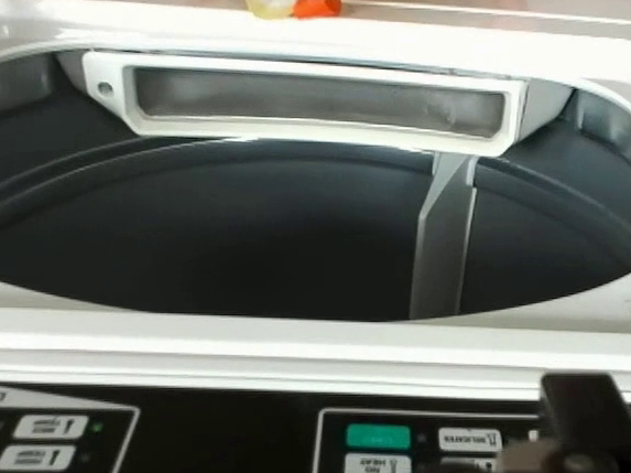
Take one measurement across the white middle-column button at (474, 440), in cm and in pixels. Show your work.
Real span: about 2.4 cm
Edge pixels: (438, 439), (501, 441)
Apparent span = sqrt((501 - 438)^2 + (441 - 439)^2) = 63 px
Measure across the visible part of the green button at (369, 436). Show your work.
Real span: about 2.4 cm
Edge pixels: (346, 435), (410, 438)
Apparent span = sqrt((410 - 346)^2 + (438 - 435)^2) = 64 px
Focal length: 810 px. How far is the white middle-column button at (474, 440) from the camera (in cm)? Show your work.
Distance from the camera = focal length * real span / apparent span = 810 * 2.4 / 63 = 30.9 cm
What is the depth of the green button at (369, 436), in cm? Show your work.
Distance from the camera = focal length * real span / apparent span = 810 * 2.4 / 64 = 30.4 cm
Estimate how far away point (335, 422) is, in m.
0.30
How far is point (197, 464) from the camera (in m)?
0.28
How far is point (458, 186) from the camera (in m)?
0.93
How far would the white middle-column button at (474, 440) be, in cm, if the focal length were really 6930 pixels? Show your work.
Distance from the camera = focal length * real span / apparent span = 6930 * 2.4 / 63 = 264.0 cm
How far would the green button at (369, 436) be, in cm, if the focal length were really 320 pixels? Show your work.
Distance from the camera = focal length * real span / apparent span = 320 * 2.4 / 64 = 12.0 cm
